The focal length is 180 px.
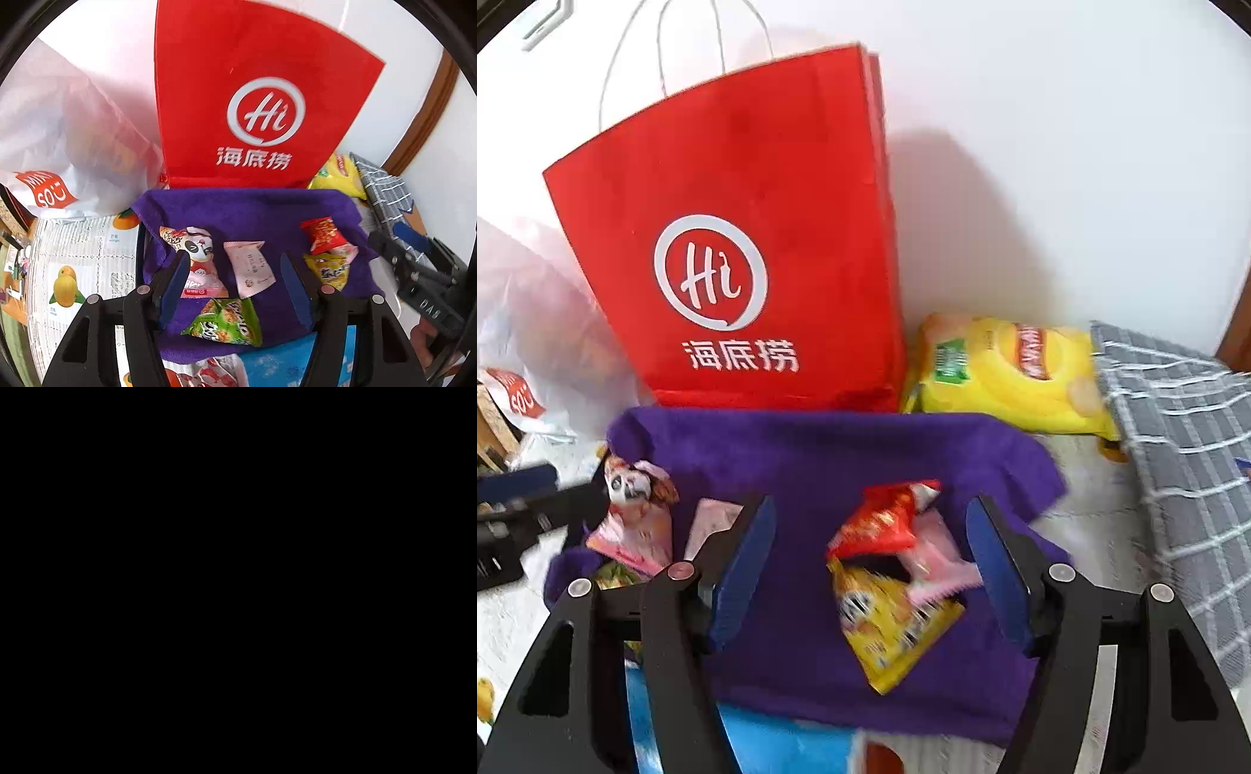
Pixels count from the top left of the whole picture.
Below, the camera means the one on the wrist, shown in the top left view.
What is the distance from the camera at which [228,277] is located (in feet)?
0.726

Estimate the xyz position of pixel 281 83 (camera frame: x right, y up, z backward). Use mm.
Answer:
(44, 118, -142)

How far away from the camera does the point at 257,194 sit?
0.886ft

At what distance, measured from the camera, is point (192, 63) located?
0.381 ft

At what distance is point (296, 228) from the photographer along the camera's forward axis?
282mm

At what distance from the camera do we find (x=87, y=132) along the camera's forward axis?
0.128 meters

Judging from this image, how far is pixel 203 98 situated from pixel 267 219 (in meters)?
0.195

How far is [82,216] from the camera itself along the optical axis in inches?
8.12

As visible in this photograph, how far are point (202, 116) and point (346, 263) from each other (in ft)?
0.794

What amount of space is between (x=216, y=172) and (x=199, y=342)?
0.211m

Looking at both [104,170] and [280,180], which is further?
[280,180]

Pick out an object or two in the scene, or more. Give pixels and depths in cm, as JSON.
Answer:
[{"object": "purple towel", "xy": [253, 208], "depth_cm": 28.2}, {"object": "crinkly green snack packet", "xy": [226, 322], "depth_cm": 15.2}]

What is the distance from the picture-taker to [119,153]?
7.14 inches

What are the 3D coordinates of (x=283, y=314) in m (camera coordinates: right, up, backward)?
(0.063, -0.141, -0.204)

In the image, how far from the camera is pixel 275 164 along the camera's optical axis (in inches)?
9.31

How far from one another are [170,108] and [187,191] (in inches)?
4.69

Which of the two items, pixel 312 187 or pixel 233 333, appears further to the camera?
pixel 312 187

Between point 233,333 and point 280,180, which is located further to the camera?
point 280,180
